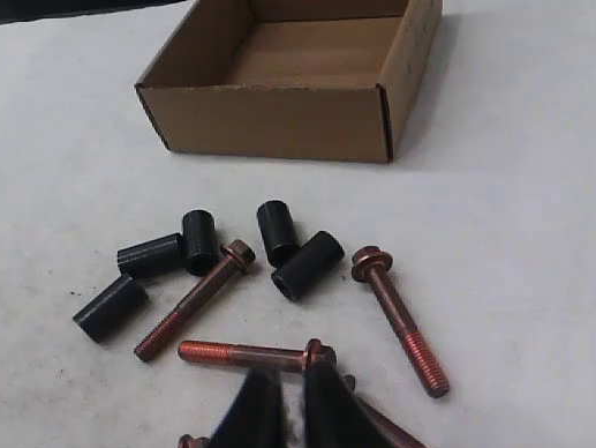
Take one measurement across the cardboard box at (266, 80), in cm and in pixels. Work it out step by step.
True size ~ 16.5 cm
Edge pixels: (140, 80), (420, 80)
Apparent size = 420 - 140 = 280 px
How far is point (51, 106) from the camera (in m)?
0.438
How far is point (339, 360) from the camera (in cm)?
24.8
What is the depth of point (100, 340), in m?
0.276
